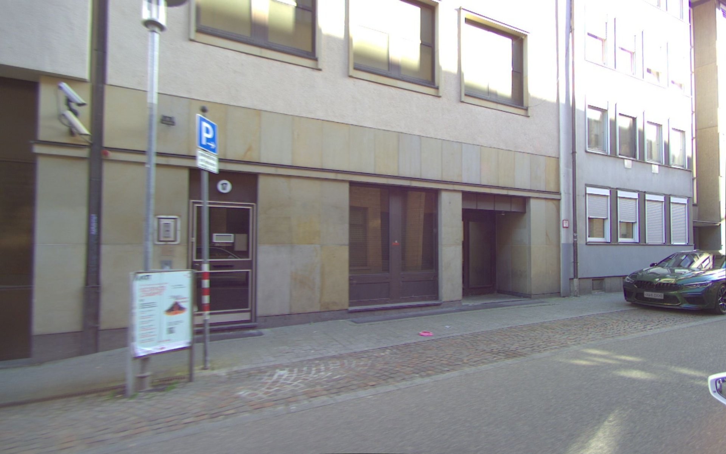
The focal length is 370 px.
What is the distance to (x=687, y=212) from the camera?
14.2 meters

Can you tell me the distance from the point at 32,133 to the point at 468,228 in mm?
10698

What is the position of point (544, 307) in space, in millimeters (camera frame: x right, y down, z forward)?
(4214, 1757, 8768)

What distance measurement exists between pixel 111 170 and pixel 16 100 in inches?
65.1

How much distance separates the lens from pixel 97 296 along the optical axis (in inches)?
227

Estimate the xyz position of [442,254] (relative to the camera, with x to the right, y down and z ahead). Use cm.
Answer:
(181, 57, 880)

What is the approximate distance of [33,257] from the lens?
17.7 ft

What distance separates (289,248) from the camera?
23.4 feet

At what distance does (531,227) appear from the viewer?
10.3 m

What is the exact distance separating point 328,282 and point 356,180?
7.10 ft

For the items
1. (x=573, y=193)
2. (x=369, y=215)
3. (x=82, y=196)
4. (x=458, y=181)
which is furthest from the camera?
(x=573, y=193)

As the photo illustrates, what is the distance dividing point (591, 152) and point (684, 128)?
237 inches

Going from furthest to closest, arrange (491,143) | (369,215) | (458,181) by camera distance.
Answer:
(491,143) > (458,181) > (369,215)

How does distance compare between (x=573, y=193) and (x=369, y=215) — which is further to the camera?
(x=573, y=193)

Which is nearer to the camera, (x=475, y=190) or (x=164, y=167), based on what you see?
(x=164, y=167)

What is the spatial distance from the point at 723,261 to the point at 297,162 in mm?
11563

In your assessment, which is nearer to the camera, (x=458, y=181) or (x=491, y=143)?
(x=458, y=181)

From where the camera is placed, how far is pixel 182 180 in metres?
6.34

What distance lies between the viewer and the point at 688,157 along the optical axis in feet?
52.2

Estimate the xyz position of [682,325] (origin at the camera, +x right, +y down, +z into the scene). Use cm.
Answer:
(576, 167, 676)

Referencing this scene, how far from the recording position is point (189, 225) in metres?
6.49

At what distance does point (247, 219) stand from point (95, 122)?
2.71 m

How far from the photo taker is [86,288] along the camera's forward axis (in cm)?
567
